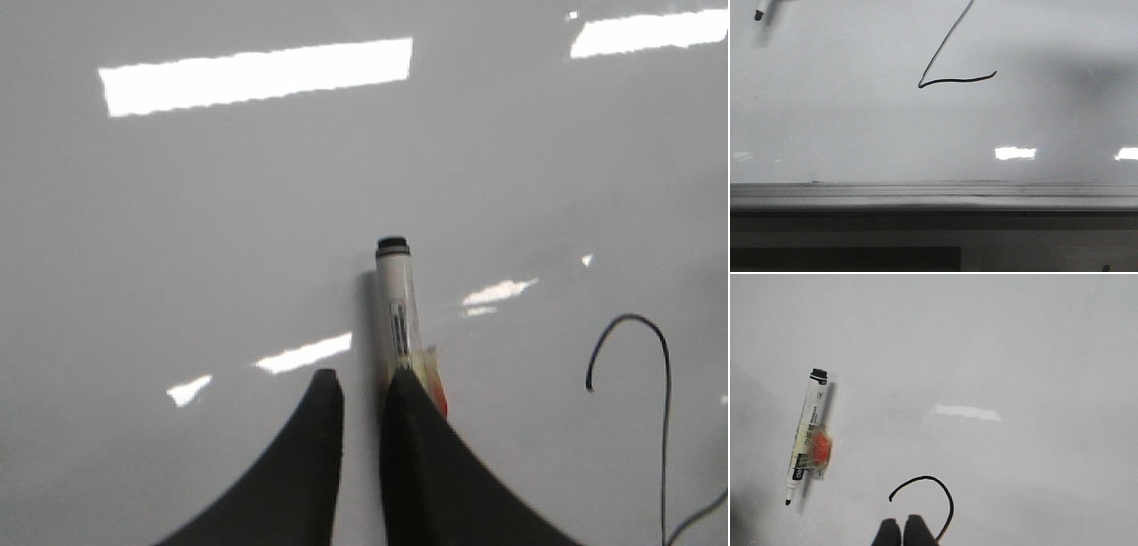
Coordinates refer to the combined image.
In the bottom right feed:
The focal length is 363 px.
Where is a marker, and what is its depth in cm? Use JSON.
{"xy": [808, 437], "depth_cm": 34.7}
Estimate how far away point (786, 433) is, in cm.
41.1
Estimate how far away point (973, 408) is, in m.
0.246
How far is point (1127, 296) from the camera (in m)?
0.188
